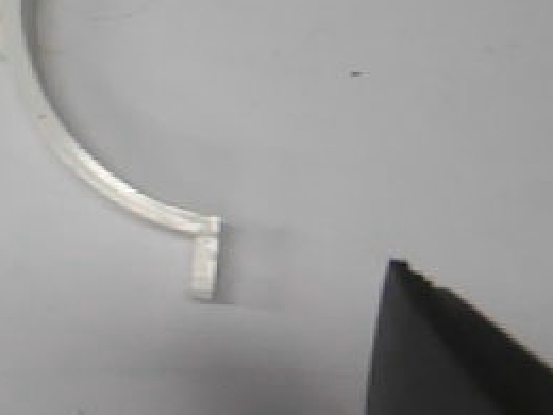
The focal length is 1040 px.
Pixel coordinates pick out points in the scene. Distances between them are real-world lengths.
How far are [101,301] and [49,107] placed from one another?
5.3 cm

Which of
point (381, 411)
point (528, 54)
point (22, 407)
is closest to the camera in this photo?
point (381, 411)

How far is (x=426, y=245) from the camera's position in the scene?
0.280 metres

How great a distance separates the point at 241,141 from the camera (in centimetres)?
28.1

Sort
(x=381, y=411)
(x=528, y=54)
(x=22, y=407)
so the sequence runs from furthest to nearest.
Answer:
1. (x=528, y=54)
2. (x=22, y=407)
3. (x=381, y=411)

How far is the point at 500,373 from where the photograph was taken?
10.1 cm

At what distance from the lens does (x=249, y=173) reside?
280mm

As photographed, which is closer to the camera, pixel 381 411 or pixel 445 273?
pixel 381 411

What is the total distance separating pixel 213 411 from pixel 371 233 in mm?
62

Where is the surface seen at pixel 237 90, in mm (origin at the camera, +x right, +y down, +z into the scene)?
(-11, -32, 283)

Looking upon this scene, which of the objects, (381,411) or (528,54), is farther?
(528,54)

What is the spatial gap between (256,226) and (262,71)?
1.68 inches

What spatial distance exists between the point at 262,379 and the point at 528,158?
0.091 meters

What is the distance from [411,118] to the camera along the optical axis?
0.285m

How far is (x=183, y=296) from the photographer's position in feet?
0.899

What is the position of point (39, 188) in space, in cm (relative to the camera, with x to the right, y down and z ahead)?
(-6.3, -0.5, 27.5)

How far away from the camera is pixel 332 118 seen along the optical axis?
0.284 meters

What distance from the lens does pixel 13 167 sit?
10.85 inches

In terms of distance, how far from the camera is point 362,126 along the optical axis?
28.4 cm

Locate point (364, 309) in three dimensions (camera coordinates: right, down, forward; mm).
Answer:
(22, 26, 277)

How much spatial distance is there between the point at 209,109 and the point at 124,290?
5.4cm
